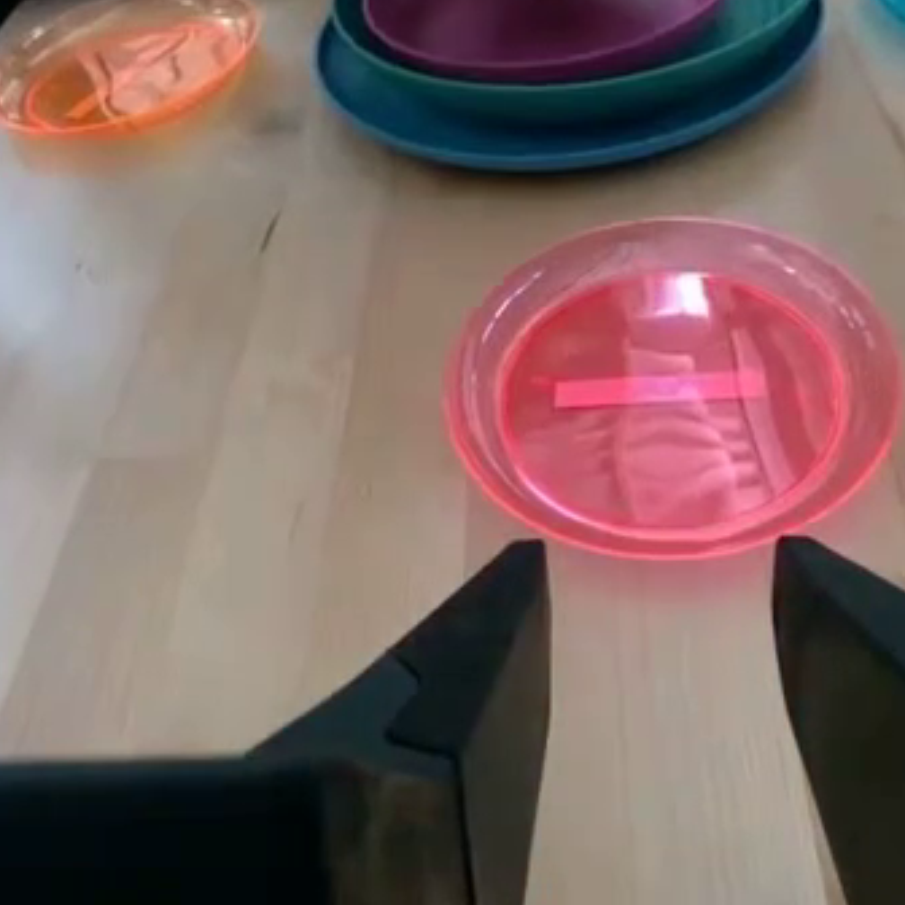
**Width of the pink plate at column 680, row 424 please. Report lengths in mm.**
163 millimeters

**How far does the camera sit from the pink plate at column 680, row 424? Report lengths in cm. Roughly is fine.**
31 centimeters

